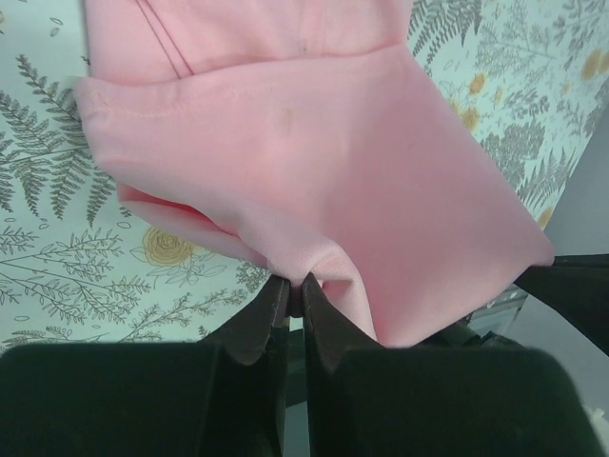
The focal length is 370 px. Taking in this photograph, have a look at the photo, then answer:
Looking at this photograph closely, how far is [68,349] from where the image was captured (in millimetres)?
34

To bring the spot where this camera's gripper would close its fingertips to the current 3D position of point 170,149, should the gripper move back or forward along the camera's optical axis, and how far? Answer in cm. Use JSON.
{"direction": "forward", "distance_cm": 7.6}

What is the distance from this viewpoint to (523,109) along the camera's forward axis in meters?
0.45

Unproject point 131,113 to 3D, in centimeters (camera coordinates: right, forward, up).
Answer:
(-9.5, 21.4, 6.8)

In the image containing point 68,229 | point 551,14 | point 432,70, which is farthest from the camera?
point 551,14

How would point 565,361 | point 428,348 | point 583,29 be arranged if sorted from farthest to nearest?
point 565,361 → point 583,29 → point 428,348

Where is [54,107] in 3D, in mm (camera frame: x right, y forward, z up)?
(-134, 204, 69)

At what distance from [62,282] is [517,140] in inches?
20.15

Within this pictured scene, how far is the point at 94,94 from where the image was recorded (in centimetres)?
20.1

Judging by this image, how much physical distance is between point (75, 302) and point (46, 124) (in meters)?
0.12

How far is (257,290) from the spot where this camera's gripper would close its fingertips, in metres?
0.20

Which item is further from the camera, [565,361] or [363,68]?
[565,361]

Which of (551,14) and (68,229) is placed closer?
(68,229)

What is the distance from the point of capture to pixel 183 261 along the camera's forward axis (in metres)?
0.29

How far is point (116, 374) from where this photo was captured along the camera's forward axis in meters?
0.03

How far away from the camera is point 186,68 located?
232 mm

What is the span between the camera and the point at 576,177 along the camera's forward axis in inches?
24.48

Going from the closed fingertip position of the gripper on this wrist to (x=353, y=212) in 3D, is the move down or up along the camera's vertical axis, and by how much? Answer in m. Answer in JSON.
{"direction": "up", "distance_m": 0.031}

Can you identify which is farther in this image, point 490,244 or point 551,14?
point 551,14

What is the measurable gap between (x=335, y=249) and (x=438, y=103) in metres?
0.17

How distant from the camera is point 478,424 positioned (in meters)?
0.03

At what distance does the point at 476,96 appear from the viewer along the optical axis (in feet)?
1.28

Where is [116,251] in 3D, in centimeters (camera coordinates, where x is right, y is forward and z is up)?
(-12.6, 25.9, -1.4)

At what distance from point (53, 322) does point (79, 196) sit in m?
0.10

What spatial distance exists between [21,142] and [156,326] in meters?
0.17

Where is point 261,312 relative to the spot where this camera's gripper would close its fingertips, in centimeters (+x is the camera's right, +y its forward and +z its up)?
(-0.8, -5.3, -0.3)

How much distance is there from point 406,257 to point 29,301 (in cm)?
24.4
